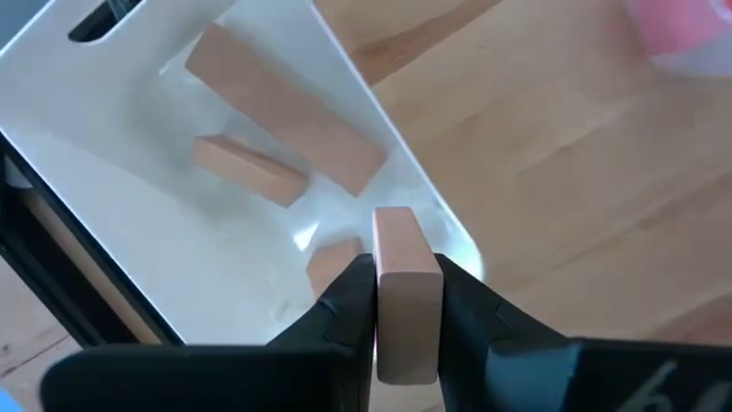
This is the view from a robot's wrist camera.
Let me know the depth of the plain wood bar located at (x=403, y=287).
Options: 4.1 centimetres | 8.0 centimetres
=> 8.0 centimetres
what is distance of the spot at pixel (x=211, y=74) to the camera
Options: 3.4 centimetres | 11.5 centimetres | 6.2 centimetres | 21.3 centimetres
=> 21.3 centimetres
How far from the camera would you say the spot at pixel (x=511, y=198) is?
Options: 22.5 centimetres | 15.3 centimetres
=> 22.5 centimetres
